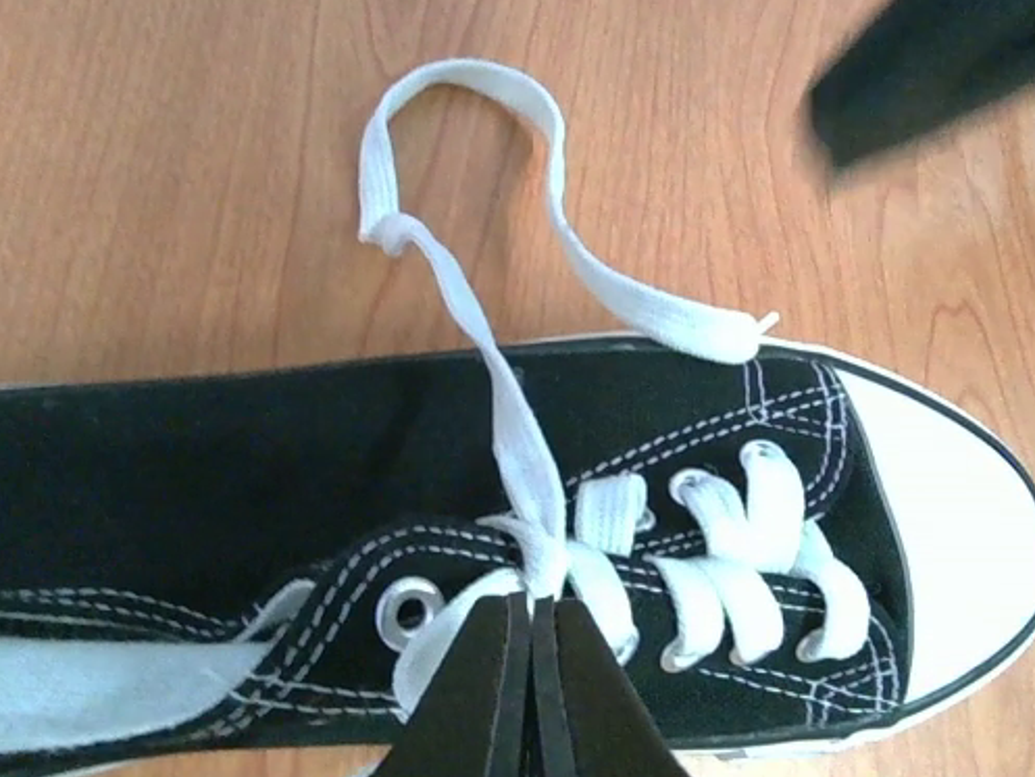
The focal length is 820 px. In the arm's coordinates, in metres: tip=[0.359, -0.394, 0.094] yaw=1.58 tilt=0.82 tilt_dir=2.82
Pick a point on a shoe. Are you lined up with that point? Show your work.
Shoe: at (132, 569)
Going straight down, the gripper lands at: (531, 647)
Error right in the picture ≈ -0.049 m
Error up in the picture ≈ 0.010 m
Picture right, in the arm's axes = (cos(yaw), sin(yaw)) = (cos(1.58), sin(1.58)) = (-0.009, 1.000)
Picture up, in the arm's axes = (-sin(yaw), cos(yaw)) = (-1.000, -0.009)
Move = error right × picture right + error up × picture up = -0.049 × (-0.009, 1.000) + 0.010 × (-1.000, -0.009) = (-0.010, -0.049) m
Goal = tip + move = (0.359, -0.394) + (-0.010, -0.049) = (0.349, -0.443) m
Distance to move = √((-0.010)² + (-0.049)²) = 0.050 m
Lined up (within 0.02 m)? 0.050 ≥ 0.02, so no
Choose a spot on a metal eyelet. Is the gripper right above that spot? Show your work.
Metal eyelet: at (411, 590)
Going straight down, the gripper lands at: (531, 647)
Error right in the picture ≈ -0.011 m
Error up in the picture ≈ 0.007 m
Picture right, in the arm's axes = (cos(yaw), sin(yaw)) = (cos(1.58), sin(1.58)) = (-0.009, 1.000)
Picture up, in the arm's axes = (-sin(yaw), cos(yaw)) = (-1.000, -0.009)
Move = error right × picture right + error up × picture up = -0.011 × (-0.009, 1.000) + 0.007 × (-1.000, -0.009) = (-0.007, -0.011) m
Goal = tip + move = (0.359, -0.394) + (-0.007, -0.011) = (0.352, -0.405) m
Distance to move = √((-0.007)² + (-0.011)²) = 0.013 m
Lined up (within 0.02 m)? 0.013 < 0.02, so yes
